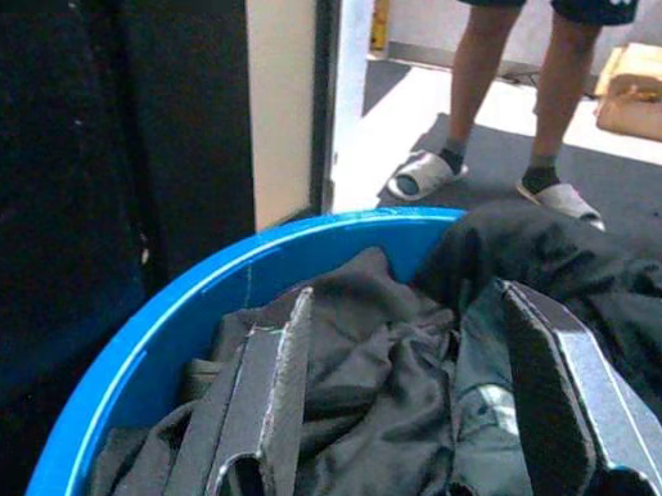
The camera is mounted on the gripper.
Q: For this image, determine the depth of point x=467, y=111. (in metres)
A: 1.283 metres, roughly.
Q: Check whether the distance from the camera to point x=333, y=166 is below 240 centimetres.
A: Yes
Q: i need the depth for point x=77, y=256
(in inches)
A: 8.4 inches, roughly.
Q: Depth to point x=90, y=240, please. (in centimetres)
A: Its depth is about 21.8 centimetres.
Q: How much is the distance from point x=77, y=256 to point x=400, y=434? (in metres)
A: I'd say 0.157 metres.
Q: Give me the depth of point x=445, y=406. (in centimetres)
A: Roughly 24.7 centimetres.
